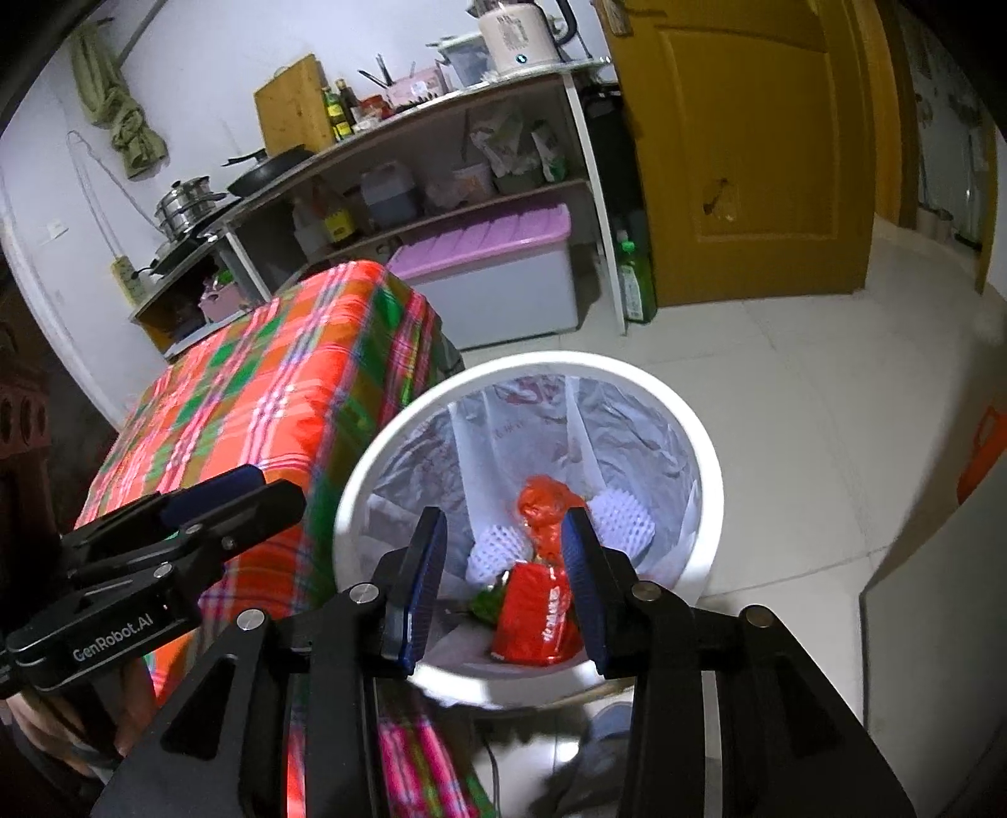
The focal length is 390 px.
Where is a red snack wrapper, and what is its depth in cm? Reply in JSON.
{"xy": [543, 501], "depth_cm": 30.3}
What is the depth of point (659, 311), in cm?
105.5
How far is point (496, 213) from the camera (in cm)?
106.8
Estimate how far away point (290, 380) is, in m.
0.305
